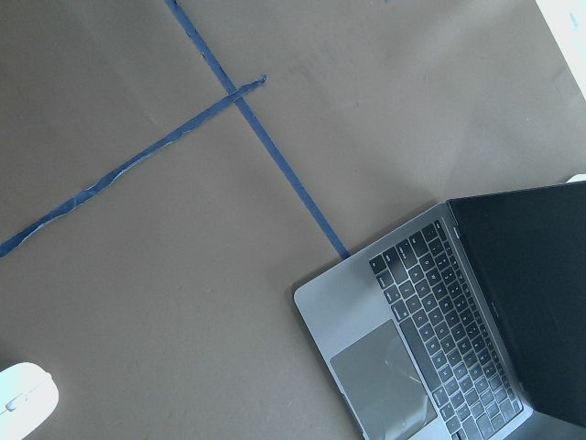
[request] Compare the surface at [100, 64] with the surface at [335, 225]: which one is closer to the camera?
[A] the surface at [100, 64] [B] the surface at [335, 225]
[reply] [A] the surface at [100, 64]
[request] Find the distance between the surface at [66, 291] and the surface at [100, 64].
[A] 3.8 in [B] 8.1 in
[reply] [B] 8.1 in
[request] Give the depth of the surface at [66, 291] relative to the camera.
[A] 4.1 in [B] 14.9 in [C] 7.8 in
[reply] [B] 14.9 in
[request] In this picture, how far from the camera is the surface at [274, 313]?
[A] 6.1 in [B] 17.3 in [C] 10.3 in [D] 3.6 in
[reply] [B] 17.3 in
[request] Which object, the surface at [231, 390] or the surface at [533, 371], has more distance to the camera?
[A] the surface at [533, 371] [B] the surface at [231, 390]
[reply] [A] the surface at [533, 371]
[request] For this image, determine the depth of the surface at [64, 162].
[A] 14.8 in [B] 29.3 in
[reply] [A] 14.8 in
